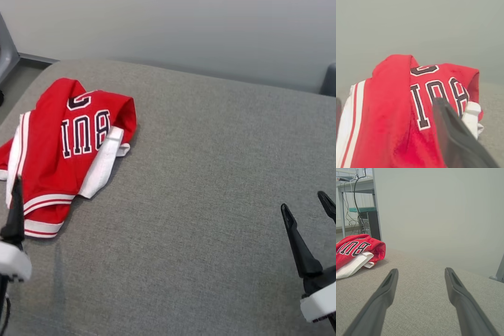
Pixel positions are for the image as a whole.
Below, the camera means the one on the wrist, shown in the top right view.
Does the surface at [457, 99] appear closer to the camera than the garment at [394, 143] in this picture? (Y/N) N
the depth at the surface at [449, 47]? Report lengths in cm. 75.4 cm, roughly.
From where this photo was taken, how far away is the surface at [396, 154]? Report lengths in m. Depth: 0.216 m.
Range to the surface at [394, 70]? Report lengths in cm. 29.8 cm, roughly.
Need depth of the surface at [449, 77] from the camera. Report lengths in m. About 0.301 m from the camera.
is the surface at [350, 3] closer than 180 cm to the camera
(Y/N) Y
